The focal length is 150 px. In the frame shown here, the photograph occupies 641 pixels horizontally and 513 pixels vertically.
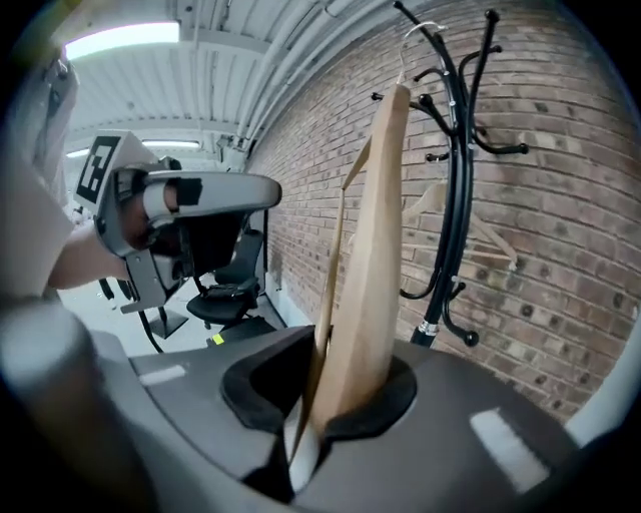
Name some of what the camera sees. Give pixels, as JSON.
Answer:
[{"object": "hanger", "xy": [376, 251]}]

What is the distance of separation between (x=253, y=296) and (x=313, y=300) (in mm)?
494

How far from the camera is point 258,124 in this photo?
5.426 feet

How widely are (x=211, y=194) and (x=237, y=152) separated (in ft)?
13.083

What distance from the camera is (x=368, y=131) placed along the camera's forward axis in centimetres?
56.6

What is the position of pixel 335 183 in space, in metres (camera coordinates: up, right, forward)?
(0.387, 0.059, 0.785)

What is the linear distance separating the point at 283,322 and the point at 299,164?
1658mm

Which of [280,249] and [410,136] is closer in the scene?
[410,136]

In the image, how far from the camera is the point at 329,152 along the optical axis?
0.798 m

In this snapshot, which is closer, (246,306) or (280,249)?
(246,306)

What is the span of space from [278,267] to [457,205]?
5.278 feet

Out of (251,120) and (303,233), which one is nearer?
(303,233)

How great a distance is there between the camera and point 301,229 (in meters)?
1.125

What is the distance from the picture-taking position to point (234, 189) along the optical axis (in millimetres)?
98

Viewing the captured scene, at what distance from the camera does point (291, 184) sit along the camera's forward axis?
4.000ft

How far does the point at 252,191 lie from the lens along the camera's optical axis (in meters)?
0.107

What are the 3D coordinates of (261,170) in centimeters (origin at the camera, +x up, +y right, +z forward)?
(132.4, -99.2, 211.8)

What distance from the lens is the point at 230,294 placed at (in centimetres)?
108.0
